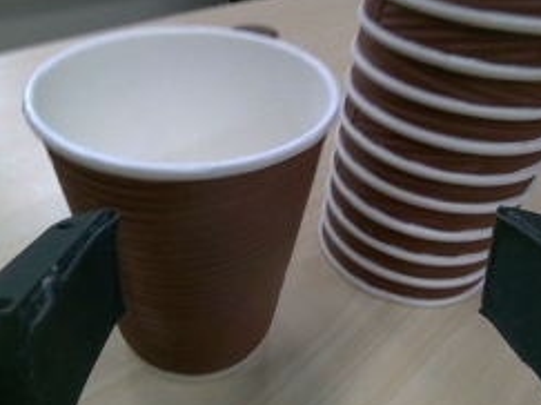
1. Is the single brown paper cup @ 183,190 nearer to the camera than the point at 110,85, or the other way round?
the single brown paper cup @ 183,190
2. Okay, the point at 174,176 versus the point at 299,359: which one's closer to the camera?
the point at 174,176
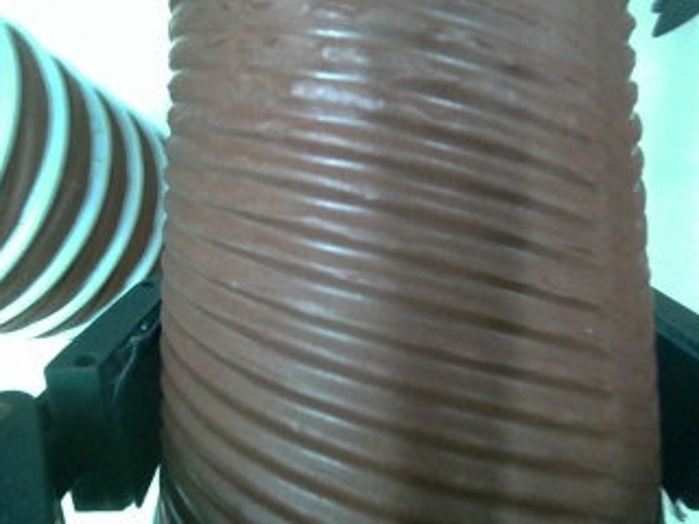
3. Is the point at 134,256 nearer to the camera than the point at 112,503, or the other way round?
the point at 112,503
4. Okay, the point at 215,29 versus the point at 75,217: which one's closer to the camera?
the point at 215,29
